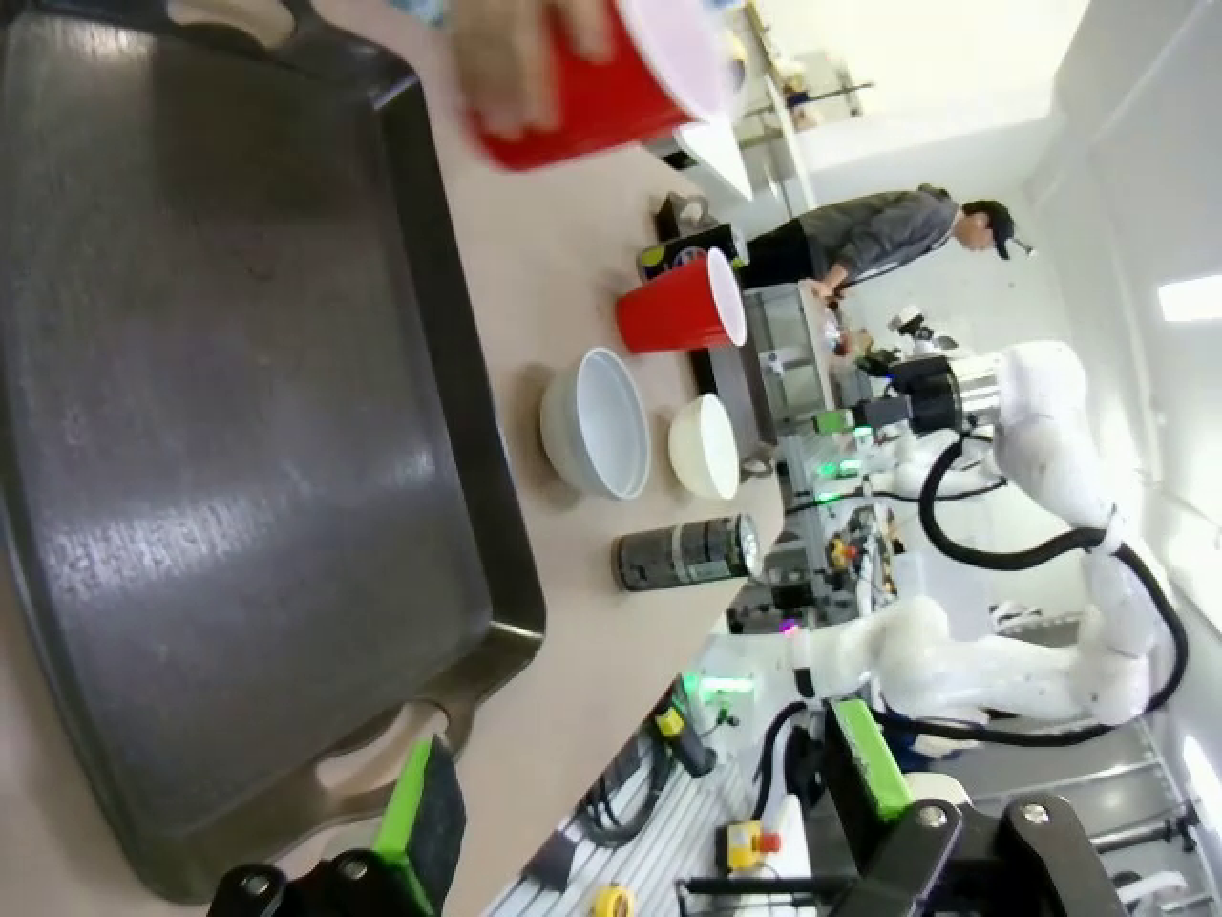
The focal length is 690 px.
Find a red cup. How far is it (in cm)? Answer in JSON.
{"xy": [690, 310], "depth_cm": 57.8}
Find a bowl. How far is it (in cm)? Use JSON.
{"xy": [569, 421], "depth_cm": 45.7}
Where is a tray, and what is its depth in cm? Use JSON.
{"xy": [270, 549], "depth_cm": 28.9}
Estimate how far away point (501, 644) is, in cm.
40.5
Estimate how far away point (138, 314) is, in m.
0.239
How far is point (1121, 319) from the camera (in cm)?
307.4
